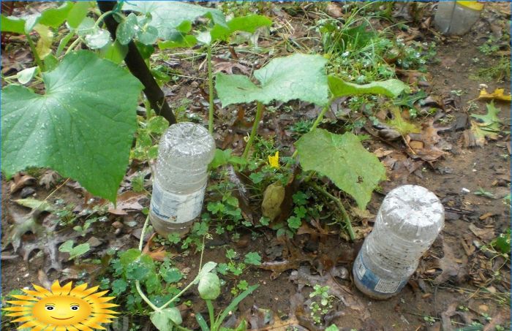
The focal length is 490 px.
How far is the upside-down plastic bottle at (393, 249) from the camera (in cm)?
55.2
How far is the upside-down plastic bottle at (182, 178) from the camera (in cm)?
58.9
